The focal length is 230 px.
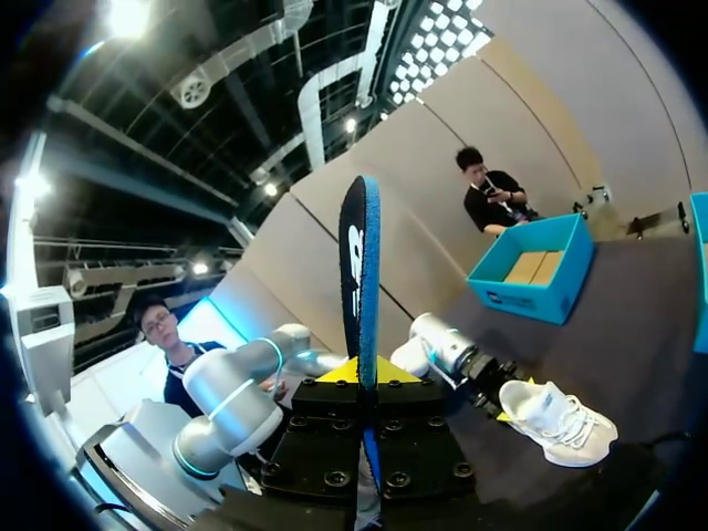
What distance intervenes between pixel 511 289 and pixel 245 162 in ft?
19.619

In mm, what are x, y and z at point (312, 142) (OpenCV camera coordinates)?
(-1453, -3296, 5135)

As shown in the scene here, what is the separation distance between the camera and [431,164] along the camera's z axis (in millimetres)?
1791

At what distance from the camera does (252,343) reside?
478 mm

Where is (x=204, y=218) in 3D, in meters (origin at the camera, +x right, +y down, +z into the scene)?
(-4.293, -1.390, 4.818)

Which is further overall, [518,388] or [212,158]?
[212,158]

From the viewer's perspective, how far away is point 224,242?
18.437 ft

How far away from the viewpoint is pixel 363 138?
1.753 m

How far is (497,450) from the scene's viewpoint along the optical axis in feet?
1.084

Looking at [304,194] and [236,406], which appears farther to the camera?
[304,194]

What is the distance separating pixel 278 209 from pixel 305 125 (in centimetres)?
430.0

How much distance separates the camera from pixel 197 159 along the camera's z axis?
10.965 feet

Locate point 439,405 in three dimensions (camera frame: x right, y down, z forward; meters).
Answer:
(0.026, 0.050, 0.074)

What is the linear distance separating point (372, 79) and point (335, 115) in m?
1.425

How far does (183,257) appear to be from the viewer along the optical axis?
15.632ft

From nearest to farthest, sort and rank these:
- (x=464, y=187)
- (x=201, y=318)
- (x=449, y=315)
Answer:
(x=449, y=315) → (x=201, y=318) → (x=464, y=187)

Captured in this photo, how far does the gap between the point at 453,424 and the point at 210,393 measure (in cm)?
56.5

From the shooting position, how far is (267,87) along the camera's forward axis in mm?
3073

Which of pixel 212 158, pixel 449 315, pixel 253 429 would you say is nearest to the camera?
pixel 253 429

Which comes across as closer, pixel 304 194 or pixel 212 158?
pixel 304 194

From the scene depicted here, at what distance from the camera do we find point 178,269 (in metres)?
4.832

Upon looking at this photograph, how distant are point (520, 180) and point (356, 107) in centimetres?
512.9

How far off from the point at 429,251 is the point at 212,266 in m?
6.193
